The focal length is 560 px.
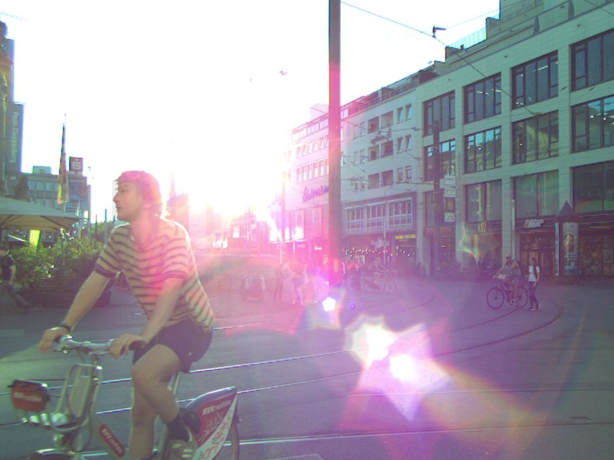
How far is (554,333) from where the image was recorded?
1071 cm

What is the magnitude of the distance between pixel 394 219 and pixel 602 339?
162ft

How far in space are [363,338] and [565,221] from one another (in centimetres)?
3219

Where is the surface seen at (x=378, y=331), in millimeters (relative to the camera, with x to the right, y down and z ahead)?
(1431, 1965, 11175)

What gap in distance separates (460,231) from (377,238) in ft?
43.5

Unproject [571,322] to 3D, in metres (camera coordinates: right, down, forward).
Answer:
(5.87, 1.98, 12.37)

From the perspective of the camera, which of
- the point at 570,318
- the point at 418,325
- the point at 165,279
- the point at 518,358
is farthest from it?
the point at 570,318

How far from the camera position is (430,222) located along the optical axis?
54.8m

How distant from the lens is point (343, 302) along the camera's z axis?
18.1 m

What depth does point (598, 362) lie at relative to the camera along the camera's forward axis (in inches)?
304

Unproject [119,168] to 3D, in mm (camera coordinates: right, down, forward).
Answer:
(-921, -286, 2755)

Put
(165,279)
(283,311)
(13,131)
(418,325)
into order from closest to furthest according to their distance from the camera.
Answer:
(165,279)
(418,325)
(283,311)
(13,131)

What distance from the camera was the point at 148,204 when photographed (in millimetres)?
2865

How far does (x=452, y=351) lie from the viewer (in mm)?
8627

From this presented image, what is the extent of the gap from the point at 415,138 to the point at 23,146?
1471 inches

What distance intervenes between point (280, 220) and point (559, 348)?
6554cm

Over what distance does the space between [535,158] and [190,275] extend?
45245 millimetres

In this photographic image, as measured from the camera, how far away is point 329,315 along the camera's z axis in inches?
554

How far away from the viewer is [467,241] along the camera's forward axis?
169ft

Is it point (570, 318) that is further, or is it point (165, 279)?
point (570, 318)

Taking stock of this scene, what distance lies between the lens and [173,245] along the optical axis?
2755mm

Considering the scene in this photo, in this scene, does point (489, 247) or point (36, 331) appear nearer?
point (36, 331)

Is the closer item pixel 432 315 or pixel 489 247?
pixel 432 315
